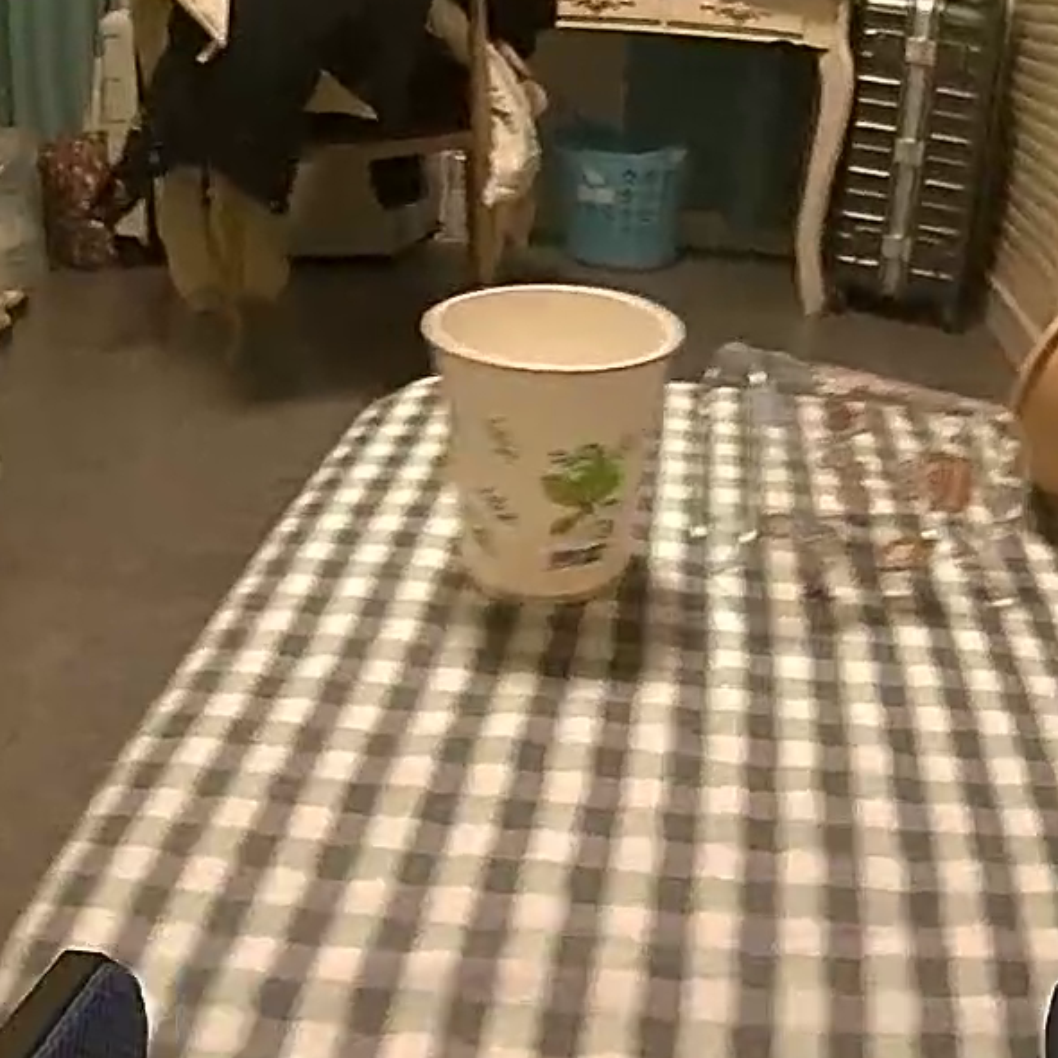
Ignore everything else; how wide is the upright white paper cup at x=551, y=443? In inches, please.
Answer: Just about 2.3 in.
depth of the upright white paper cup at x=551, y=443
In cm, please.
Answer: That's 29.0 cm.
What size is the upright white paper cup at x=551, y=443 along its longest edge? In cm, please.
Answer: It comes to about 9.9 cm.
